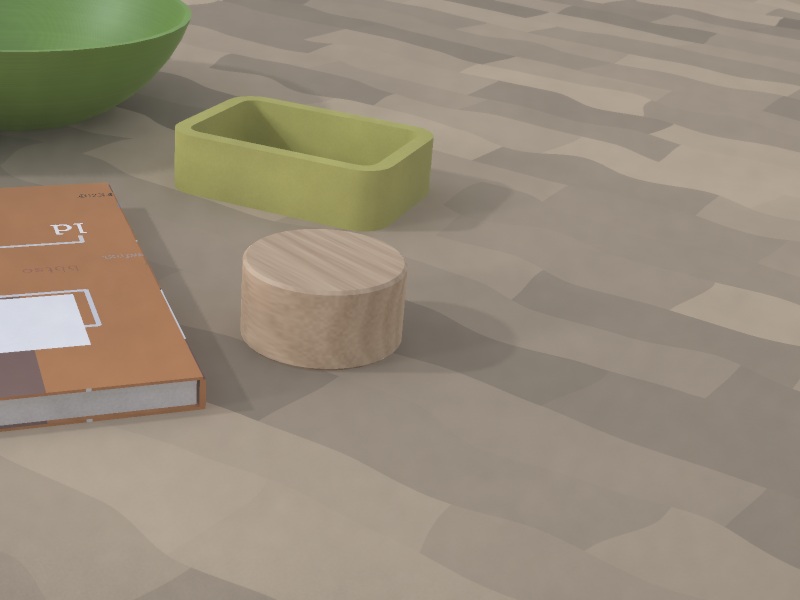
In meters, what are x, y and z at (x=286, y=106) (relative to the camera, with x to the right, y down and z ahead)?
(-0.054, -0.092, 0.634)

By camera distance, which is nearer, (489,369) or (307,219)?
(489,369)

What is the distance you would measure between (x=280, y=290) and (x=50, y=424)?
0.086 meters

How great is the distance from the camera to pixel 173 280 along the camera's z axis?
508mm

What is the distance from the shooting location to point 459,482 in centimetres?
39.3

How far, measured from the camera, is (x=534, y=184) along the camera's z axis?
0.641 m

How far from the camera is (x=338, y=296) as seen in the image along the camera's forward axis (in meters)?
0.438

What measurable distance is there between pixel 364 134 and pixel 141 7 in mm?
184

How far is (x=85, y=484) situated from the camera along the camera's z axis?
377 millimetres

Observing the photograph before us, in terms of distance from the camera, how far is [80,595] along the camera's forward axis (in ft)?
1.088

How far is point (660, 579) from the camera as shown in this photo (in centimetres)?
35.6

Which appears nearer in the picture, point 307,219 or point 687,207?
point 307,219

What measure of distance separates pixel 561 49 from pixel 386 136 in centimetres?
31.3

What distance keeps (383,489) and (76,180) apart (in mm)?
276

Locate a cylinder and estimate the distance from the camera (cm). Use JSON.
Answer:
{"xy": [323, 298], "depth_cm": 43.8}

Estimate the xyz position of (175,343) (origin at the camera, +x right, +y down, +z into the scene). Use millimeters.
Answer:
(-73, 14, 435)

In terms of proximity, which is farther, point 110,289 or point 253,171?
point 253,171

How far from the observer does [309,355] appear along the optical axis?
447mm
